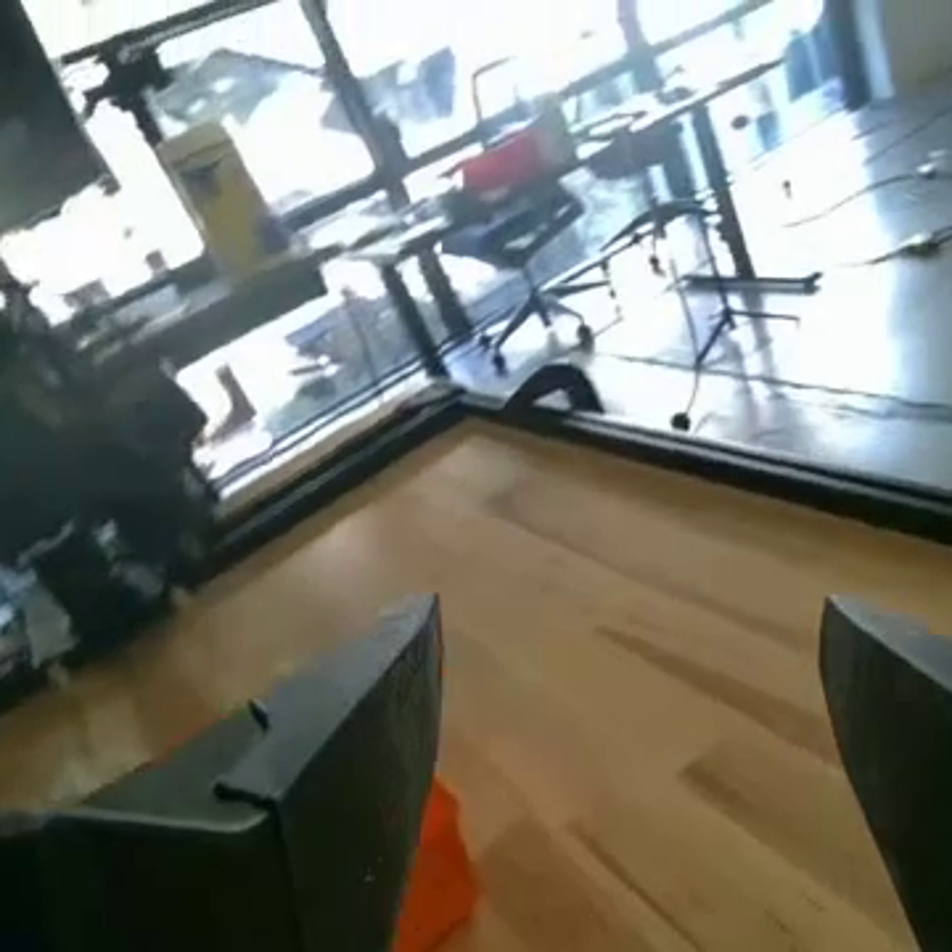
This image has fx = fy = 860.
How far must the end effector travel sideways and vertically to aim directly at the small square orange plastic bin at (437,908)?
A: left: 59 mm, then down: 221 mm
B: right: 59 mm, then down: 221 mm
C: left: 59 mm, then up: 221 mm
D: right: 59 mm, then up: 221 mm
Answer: A
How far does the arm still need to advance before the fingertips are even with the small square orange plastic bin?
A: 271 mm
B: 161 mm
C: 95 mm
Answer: B
